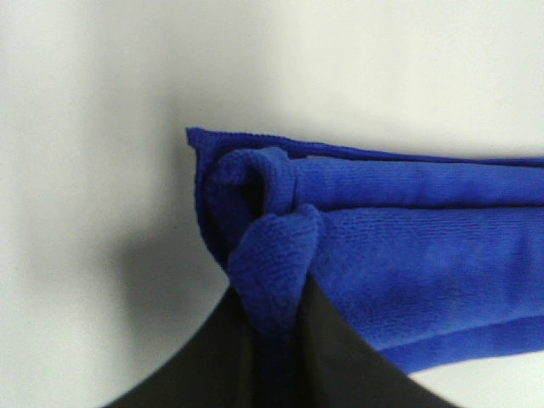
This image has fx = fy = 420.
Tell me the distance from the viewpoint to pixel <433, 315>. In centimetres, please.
About 16.5 centimeters.
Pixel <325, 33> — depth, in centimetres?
20.5 centimeters, roughly.
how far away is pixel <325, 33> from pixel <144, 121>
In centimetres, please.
It's about 9.6 centimeters.
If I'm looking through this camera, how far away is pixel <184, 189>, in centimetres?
Around 19.2 centimeters.
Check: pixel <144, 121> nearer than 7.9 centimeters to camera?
Nope.
